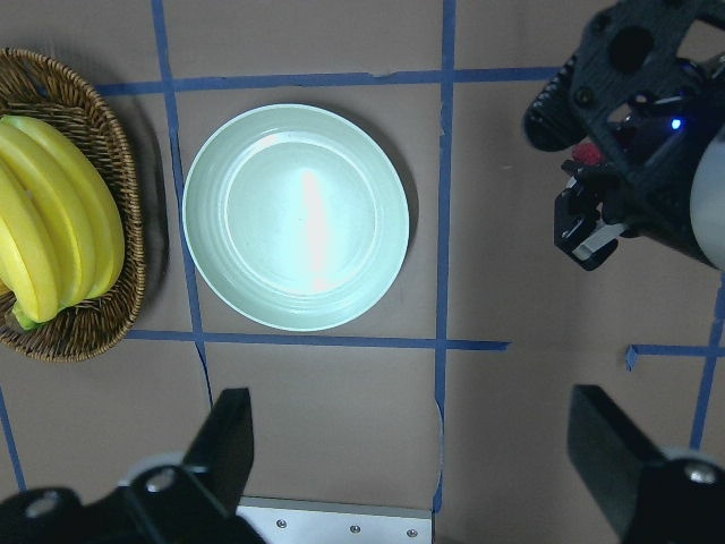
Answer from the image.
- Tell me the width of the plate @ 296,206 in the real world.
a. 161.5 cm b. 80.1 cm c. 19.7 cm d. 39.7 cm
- c. 19.7 cm
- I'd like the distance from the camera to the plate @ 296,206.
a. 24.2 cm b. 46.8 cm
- b. 46.8 cm
